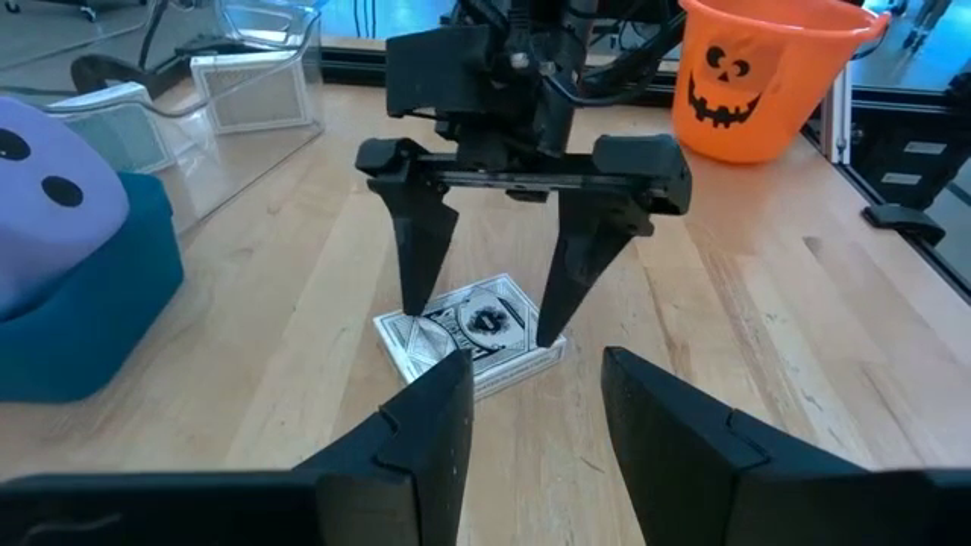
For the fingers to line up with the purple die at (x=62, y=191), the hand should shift 213 millimeters left.
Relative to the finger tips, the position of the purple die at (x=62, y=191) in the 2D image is higher.
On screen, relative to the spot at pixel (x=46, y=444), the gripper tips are higher.
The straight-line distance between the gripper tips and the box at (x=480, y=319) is 182 millimeters.
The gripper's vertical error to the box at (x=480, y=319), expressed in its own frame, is 66 millimeters down.
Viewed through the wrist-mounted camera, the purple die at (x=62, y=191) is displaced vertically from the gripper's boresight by 15 millimeters up.
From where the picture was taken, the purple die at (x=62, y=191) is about 231 millimeters away.
